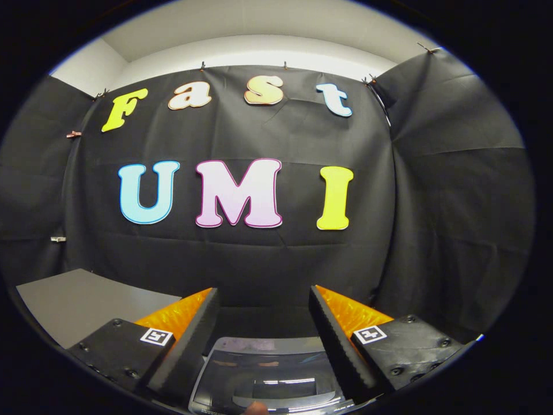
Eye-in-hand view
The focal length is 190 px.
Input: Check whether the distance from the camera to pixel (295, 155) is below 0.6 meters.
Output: no
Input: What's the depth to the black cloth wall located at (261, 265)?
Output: 0.730 meters
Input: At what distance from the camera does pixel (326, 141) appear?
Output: 0.794 meters
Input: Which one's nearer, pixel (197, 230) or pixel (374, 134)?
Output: pixel (197, 230)
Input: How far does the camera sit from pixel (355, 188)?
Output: 0.795 meters
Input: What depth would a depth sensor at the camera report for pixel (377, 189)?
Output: 0.795 meters
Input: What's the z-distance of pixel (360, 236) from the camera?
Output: 0.778 meters
